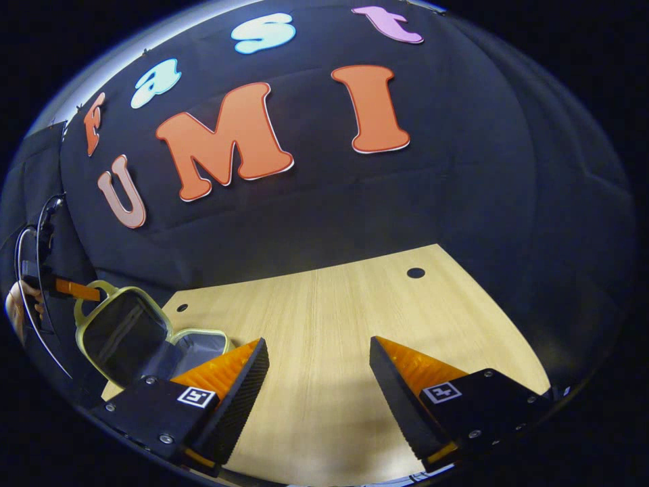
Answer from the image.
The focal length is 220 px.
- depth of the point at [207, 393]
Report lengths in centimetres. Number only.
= 6.3
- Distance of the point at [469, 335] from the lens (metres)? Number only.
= 0.344
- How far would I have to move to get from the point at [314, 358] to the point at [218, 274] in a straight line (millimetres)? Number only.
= 520
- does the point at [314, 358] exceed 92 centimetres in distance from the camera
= no
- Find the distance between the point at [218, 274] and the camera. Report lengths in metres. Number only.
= 0.732
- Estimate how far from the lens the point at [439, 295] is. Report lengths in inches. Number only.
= 19.3
